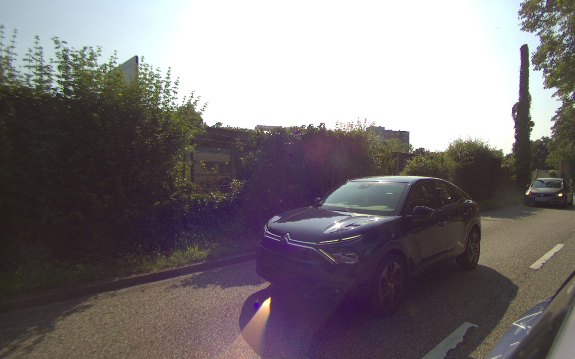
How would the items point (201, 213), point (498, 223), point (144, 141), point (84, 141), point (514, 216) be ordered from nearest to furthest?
point (84, 141)
point (144, 141)
point (201, 213)
point (498, 223)
point (514, 216)

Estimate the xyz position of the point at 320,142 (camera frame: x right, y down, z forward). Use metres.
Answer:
(1.00, -0.87, 7.94)

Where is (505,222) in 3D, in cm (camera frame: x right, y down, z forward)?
(735, 149, 985)

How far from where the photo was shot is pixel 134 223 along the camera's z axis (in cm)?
523

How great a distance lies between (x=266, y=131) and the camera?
7.33m

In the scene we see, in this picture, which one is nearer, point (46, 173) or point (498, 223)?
point (46, 173)

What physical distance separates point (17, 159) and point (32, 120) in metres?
0.59

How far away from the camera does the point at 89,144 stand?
4822mm

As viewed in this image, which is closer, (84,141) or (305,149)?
(84,141)

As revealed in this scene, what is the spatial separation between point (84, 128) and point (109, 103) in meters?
0.59

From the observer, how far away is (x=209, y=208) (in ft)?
20.3

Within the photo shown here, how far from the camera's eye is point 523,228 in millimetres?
8694

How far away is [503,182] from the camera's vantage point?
18.0 m

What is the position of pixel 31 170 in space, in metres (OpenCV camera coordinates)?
(-3.69, -0.07, 4.35)

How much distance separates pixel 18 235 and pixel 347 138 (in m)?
7.42

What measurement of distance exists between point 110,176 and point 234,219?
101 inches

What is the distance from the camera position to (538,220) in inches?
411

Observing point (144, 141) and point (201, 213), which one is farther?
point (201, 213)

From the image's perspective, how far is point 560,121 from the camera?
54624 millimetres

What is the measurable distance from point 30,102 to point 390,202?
19.2 ft

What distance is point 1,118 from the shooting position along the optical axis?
163 inches

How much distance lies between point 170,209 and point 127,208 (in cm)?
78

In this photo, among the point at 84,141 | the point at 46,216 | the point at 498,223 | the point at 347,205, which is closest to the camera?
the point at 347,205
